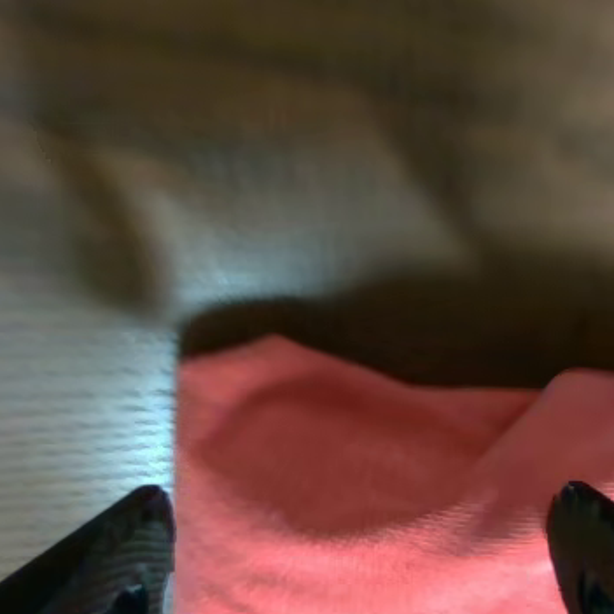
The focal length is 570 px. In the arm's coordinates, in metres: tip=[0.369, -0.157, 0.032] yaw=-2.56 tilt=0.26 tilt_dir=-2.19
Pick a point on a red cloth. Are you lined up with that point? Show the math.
Red cloth: pixel (368, 485)
Where the gripper would land: (327, 425)
Gap right in the picture ≈ 0.007 m
Gap up in the picture ≈ -0.009 m
Picture right, in the arm's axes = (cos(yaw), sin(yaw)) = (cos(-2.56), sin(-2.56)) = (-0.836, -0.549)
Picture up, in the arm's axes = (-sin(yaw), cos(yaw)) = (0.549, -0.836)
Move = gap right × picture right + gap up × picture up = 0.007 × (-0.836, -0.549) + (-0.009) × (0.549, -0.836) = (-0.011, 0.004) m
New position = tip + move = (0.369, -0.157) + (-0.011, 0.004) = (0.358, -0.153) m
Distance to move = √((-0.011)² + 0.004²) = 0.012 m
Lined up (within 0.02 m)? 0.012 < 0.02, so yes
